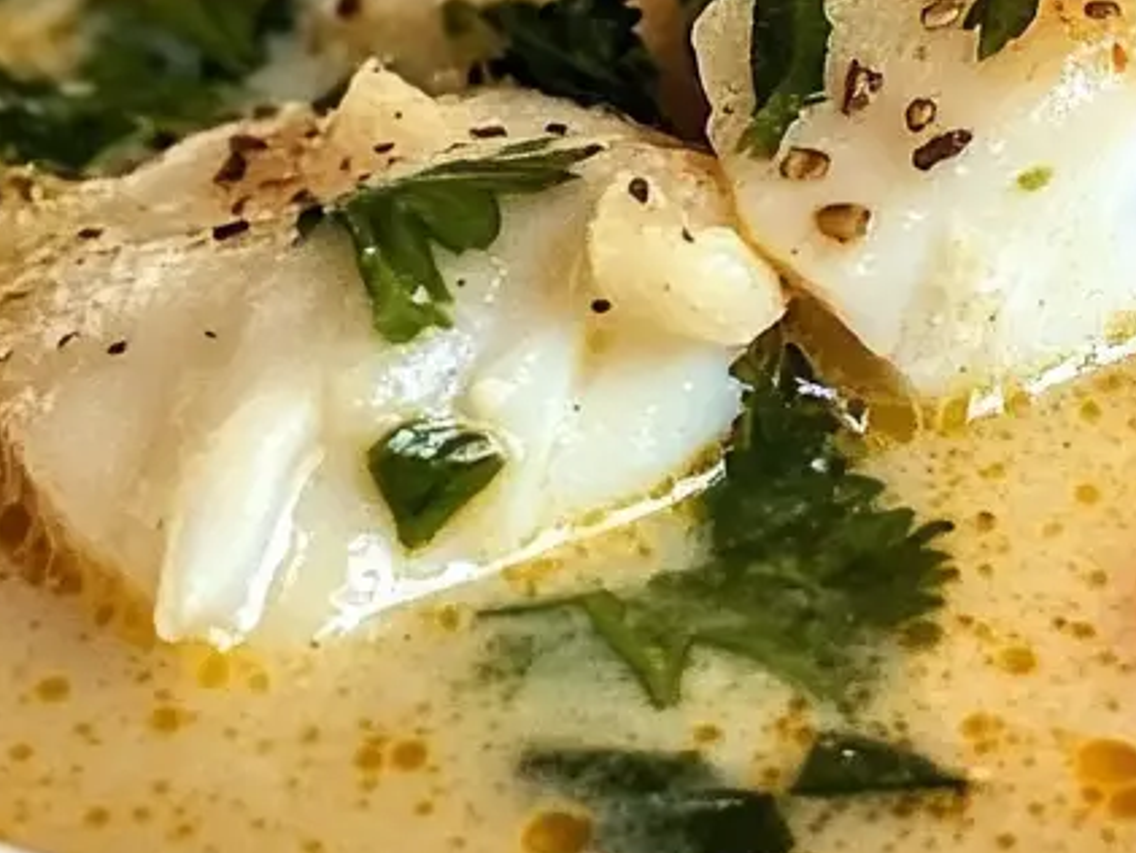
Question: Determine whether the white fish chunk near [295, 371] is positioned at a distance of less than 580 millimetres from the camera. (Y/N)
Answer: Y

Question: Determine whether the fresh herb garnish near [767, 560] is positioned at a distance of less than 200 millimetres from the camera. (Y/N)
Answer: N

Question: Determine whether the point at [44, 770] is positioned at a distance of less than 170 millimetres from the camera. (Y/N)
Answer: N

